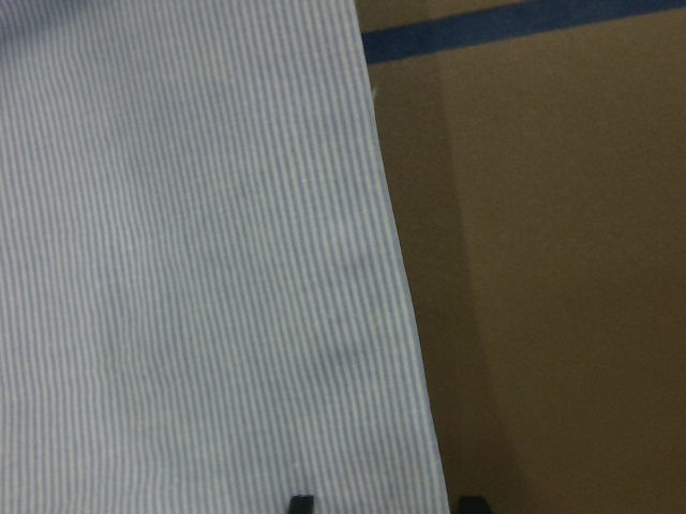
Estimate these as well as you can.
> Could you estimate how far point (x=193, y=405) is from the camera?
16.0 centimeters
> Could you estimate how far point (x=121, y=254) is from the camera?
16.6 centimeters
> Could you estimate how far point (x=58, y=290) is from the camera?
17.1 centimeters
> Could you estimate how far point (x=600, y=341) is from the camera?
14.7 centimeters
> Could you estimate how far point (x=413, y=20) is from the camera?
15.2 centimeters
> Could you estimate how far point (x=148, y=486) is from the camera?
16.3 centimeters
